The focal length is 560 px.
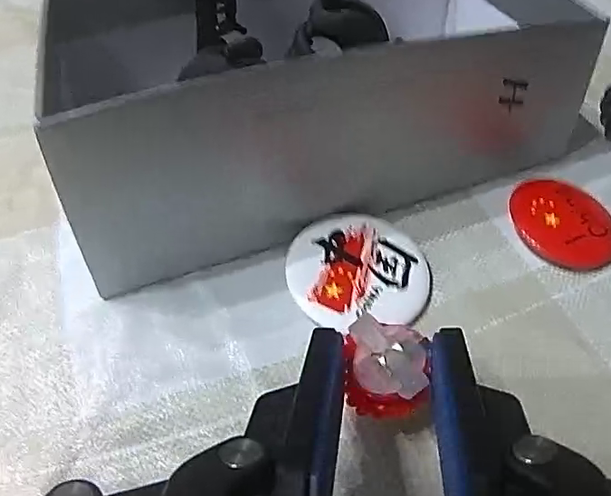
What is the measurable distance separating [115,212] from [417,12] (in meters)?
0.176

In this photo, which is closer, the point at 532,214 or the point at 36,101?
the point at 36,101

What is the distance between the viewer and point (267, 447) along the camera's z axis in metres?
0.084

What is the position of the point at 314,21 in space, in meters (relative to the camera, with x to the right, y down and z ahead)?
(0.002, -0.081, 0.190)

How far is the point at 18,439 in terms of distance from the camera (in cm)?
13.1

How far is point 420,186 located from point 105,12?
0.440 ft

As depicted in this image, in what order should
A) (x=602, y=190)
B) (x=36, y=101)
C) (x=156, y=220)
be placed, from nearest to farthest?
(x=36, y=101) → (x=156, y=220) → (x=602, y=190)

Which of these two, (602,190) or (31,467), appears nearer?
(31,467)

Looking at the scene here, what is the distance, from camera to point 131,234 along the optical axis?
0.149m

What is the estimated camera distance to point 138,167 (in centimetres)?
13.5

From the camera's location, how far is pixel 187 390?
14.4 cm

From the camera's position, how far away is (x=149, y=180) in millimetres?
139

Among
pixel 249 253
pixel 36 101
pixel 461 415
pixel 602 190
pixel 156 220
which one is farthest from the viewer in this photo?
pixel 602 190

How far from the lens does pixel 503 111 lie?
0.172 meters

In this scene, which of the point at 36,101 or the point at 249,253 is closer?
the point at 36,101

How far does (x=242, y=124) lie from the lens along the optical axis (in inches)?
5.42

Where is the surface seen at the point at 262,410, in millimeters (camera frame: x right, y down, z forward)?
(-8, 29, 95)

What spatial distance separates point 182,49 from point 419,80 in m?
0.110

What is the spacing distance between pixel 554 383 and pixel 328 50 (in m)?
0.140

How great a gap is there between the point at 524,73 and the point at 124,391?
154 mm

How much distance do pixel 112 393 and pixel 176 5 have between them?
144mm

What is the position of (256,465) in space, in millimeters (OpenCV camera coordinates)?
(-8, 32, 79)

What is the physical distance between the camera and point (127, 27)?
19.7 cm
